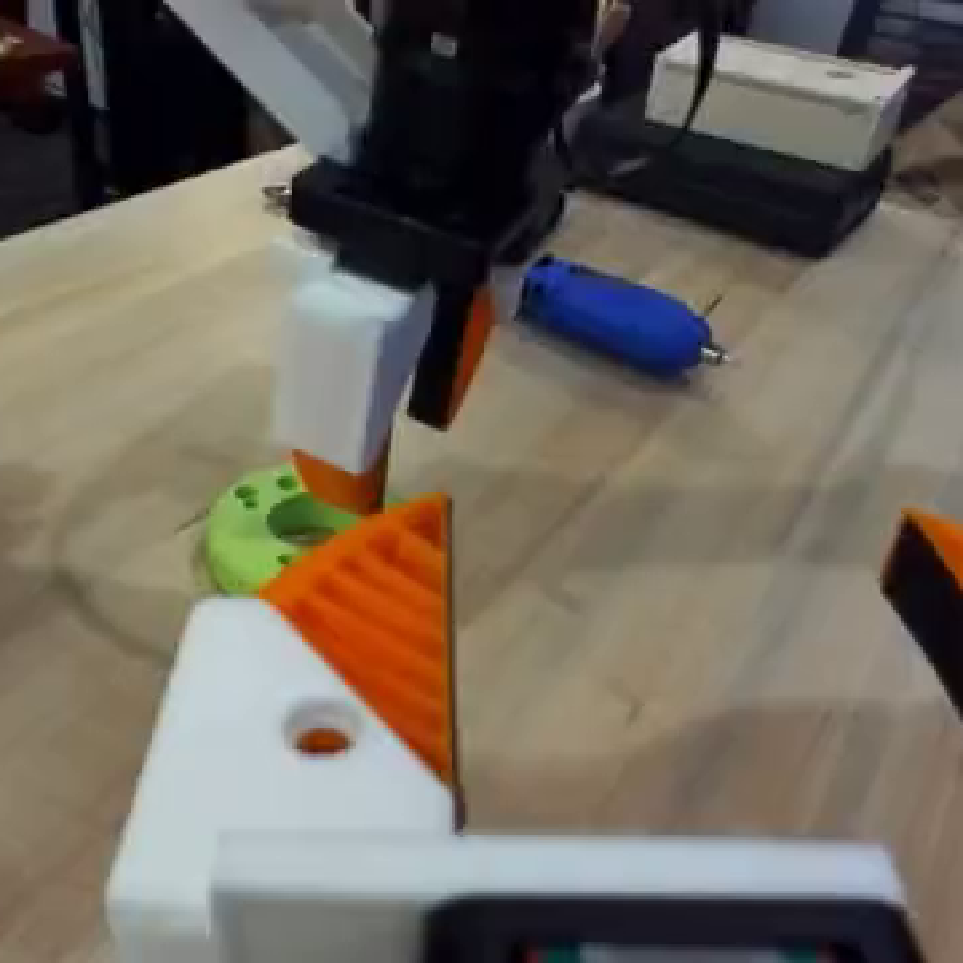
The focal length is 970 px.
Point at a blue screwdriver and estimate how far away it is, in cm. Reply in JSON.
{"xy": [597, 308], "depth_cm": 58.6}
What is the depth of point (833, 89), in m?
0.76
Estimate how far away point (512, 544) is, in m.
0.45
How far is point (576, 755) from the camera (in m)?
0.36
